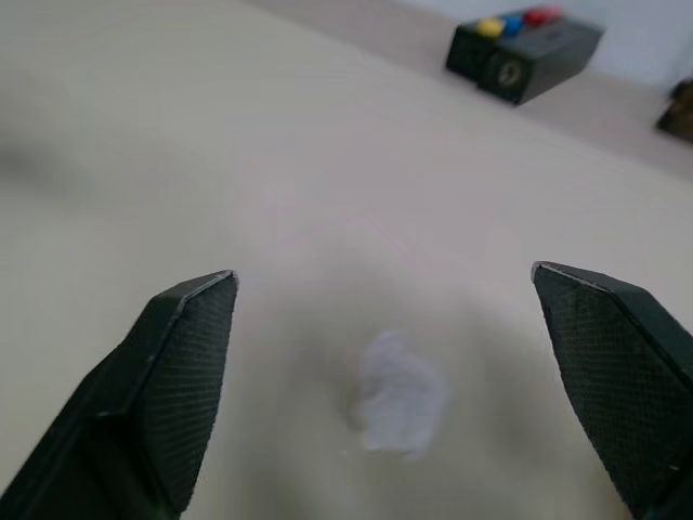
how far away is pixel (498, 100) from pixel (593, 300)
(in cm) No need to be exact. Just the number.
33
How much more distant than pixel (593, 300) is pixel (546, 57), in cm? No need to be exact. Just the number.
27
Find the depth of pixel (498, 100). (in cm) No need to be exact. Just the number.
36
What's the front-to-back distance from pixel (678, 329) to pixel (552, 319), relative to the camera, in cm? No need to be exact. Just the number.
3
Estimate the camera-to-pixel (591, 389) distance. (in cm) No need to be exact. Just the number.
8
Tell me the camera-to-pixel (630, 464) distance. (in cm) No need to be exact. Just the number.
7
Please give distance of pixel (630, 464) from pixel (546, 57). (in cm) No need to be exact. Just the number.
37
